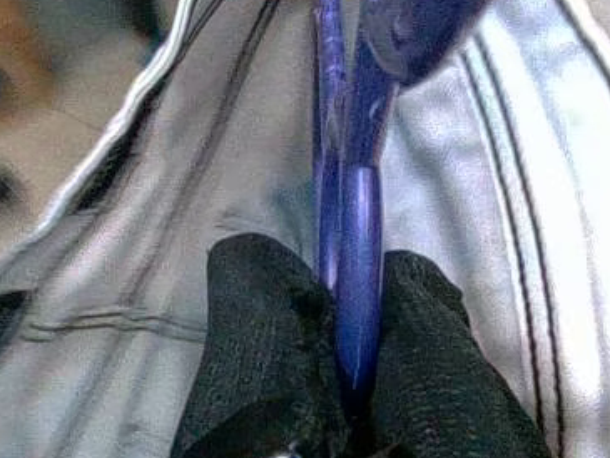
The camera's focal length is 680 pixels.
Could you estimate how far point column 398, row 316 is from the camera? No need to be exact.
The camera is 8 centimetres from point column 398, row 316.
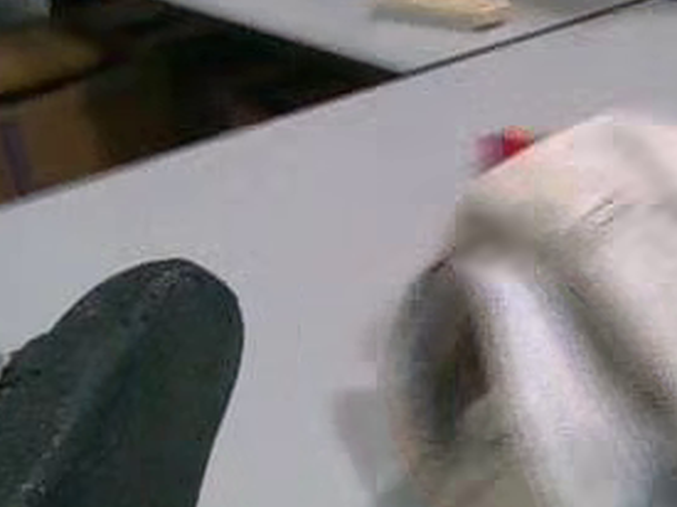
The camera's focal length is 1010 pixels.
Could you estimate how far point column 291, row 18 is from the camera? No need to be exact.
The camera is 89 centimetres from point column 291, row 18.
